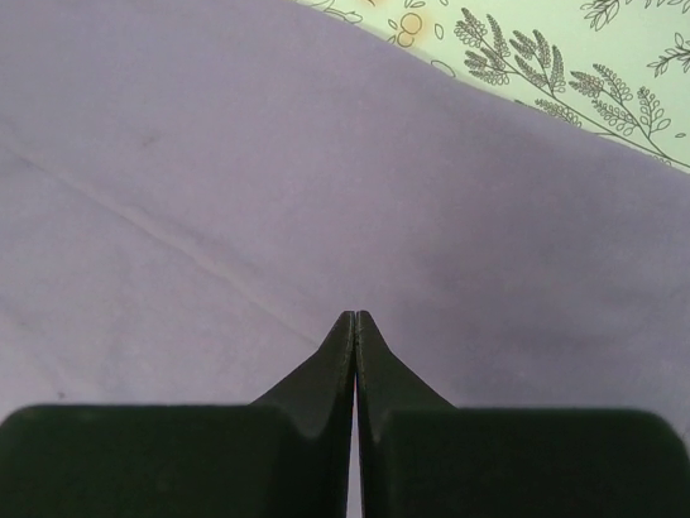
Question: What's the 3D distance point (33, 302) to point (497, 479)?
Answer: 30.3 cm

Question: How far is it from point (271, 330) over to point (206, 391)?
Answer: 4.7 cm

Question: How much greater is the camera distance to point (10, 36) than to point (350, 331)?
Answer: 14.2 cm

